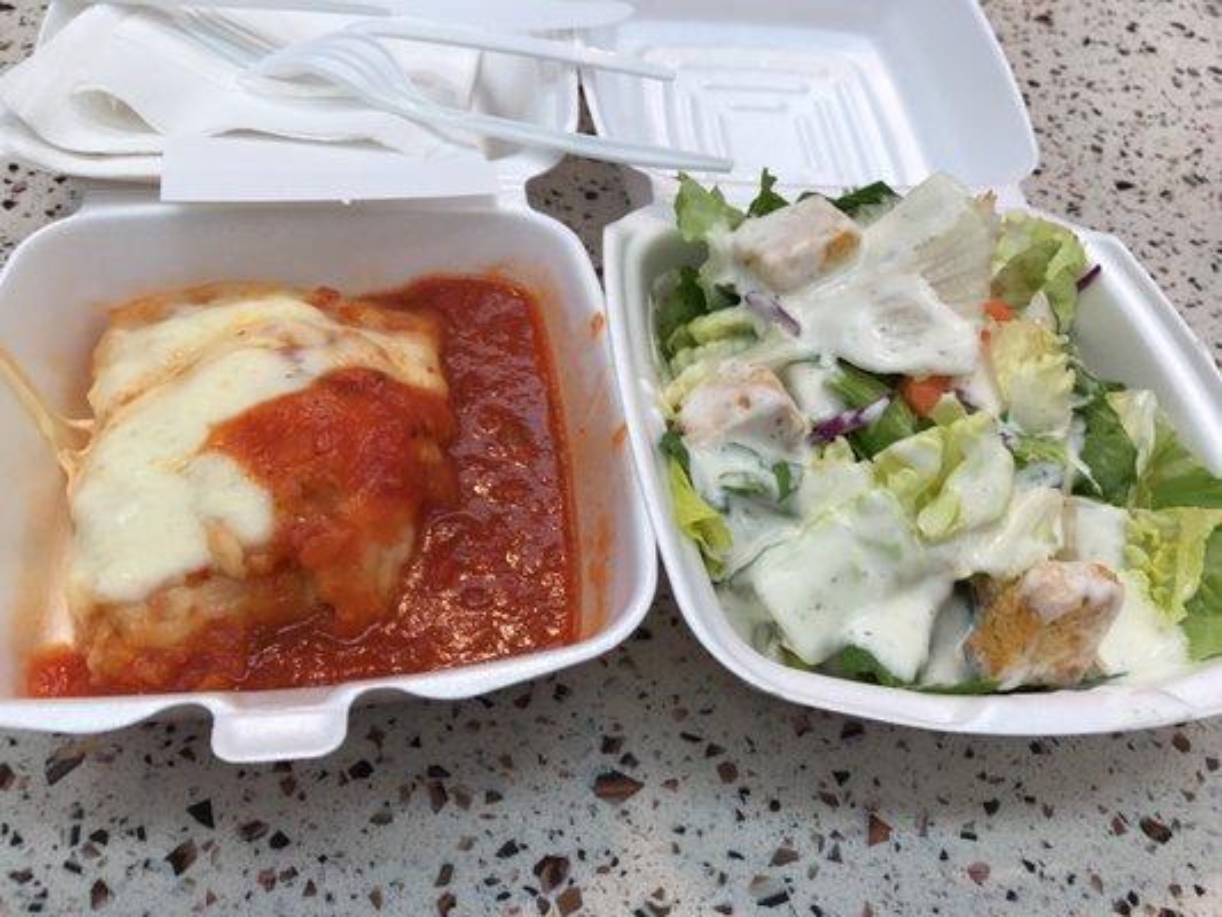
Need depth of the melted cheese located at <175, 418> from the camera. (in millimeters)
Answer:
Maybe 383 millimeters.
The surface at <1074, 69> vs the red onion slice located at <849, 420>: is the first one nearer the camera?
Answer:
No
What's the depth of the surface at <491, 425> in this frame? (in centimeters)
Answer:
The depth is 43.0 centimeters.
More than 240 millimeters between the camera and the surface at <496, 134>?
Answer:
Yes
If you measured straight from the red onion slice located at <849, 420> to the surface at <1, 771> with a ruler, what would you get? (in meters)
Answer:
~0.204 meters
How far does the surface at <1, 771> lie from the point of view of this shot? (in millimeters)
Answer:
I'd say 371 millimeters.
